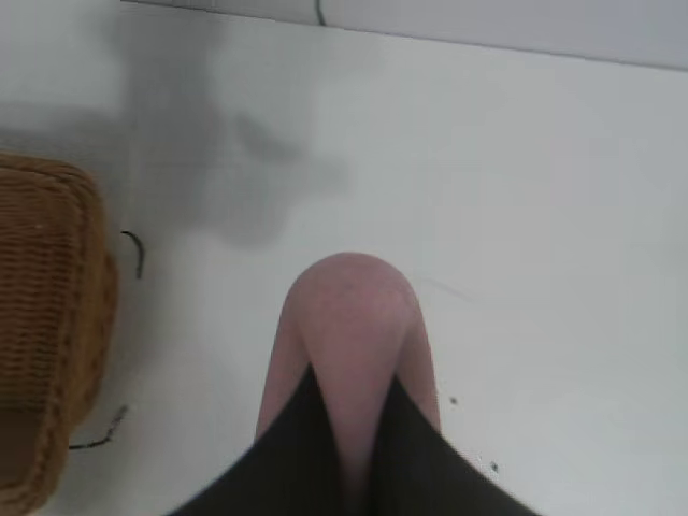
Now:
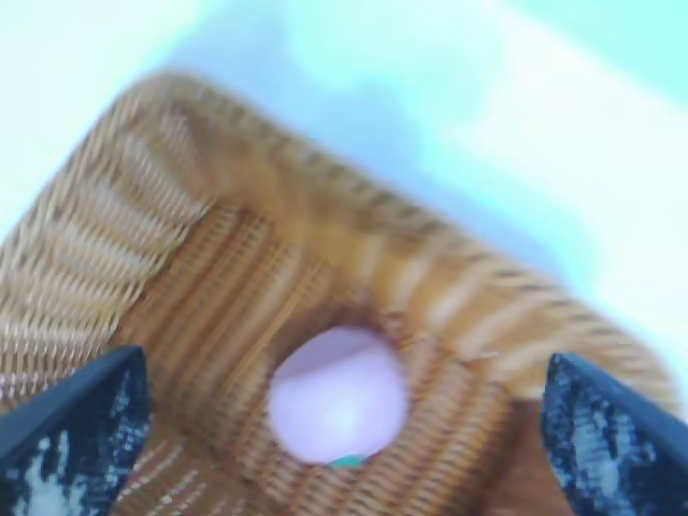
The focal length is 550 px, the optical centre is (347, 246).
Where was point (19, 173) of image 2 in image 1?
out of view
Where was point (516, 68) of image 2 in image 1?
out of view
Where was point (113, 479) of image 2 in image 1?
on the gripper
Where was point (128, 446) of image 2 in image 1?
on the gripper
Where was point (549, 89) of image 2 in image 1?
out of view
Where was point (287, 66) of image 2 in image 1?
out of view
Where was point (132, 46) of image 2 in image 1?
out of view
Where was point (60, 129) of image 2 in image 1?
out of view
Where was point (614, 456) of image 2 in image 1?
on the gripper
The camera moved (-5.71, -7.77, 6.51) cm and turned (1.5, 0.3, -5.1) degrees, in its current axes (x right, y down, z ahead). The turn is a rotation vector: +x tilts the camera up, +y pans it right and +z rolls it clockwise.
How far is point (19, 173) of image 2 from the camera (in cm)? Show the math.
In image 1: out of view, so can't triangulate
Depth ≈ 36.7 cm
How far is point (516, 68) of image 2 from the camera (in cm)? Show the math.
In image 1: out of view, so can't triangulate
Depth ≈ 37.5 cm
